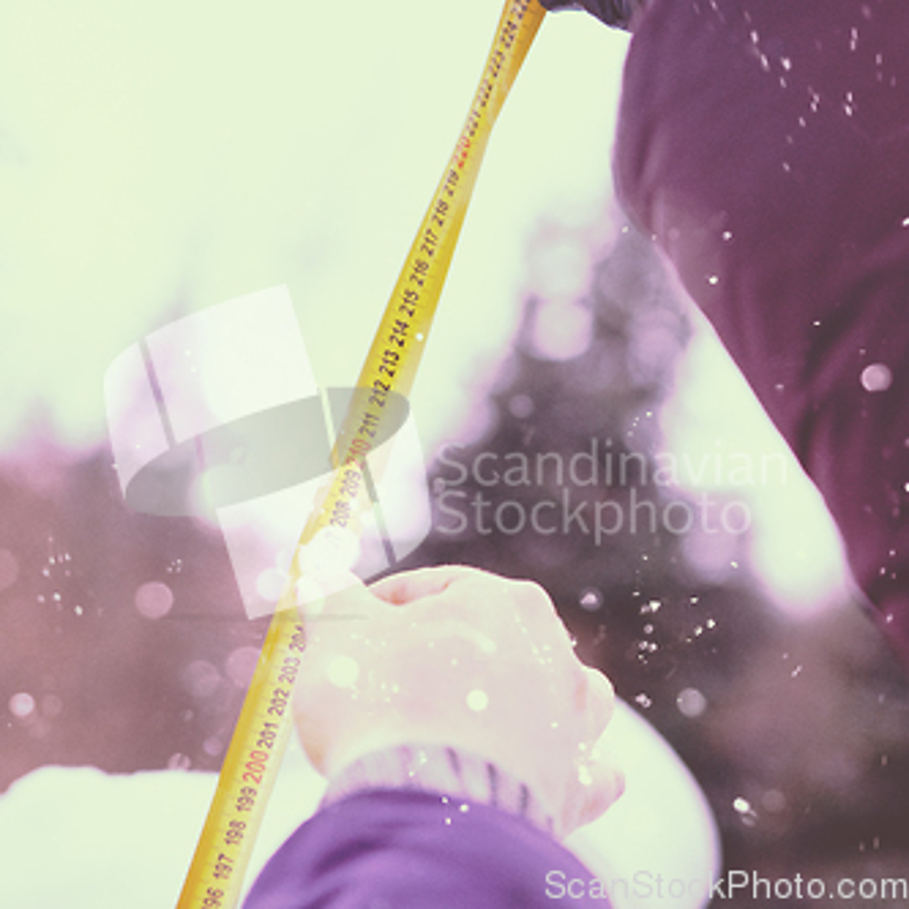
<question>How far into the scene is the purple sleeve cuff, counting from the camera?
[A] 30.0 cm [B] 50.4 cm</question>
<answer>[A] 30.0 cm</answer>
